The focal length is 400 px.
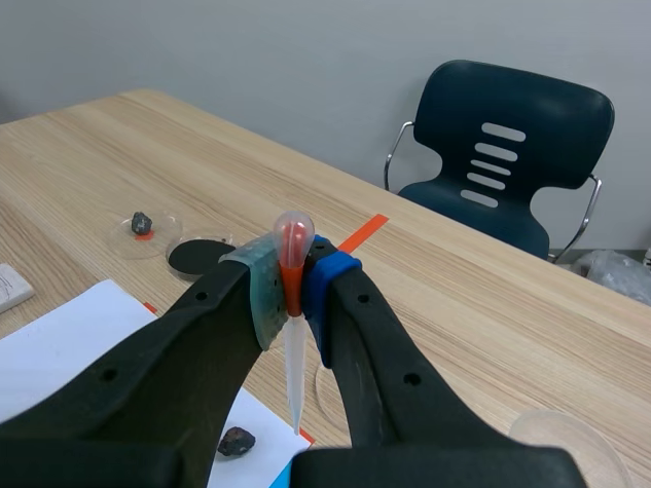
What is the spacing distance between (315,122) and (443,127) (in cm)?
37.5

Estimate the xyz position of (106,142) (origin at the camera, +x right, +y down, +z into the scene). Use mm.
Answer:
(-382, -178, 701)

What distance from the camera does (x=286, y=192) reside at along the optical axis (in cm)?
61.6

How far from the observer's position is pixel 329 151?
49.35 inches

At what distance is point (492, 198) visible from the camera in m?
1.132

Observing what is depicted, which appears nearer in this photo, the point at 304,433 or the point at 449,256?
the point at 304,433

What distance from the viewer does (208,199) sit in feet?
1.943

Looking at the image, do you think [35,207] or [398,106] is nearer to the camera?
[35,207]

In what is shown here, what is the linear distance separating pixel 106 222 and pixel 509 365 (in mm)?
521

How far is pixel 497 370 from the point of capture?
1.315ft

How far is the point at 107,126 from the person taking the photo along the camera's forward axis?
29.32 inches

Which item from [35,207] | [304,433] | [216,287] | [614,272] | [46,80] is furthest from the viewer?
[614,272]

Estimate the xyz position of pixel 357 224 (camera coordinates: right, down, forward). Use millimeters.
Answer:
(45, -28, 568)

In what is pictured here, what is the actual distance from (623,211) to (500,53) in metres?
0.809

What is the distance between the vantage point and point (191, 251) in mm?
502

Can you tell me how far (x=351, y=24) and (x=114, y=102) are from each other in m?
0.594

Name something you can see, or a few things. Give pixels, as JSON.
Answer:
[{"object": "dropper", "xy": [293, 336]}]

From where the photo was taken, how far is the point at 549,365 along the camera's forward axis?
0.408 metres
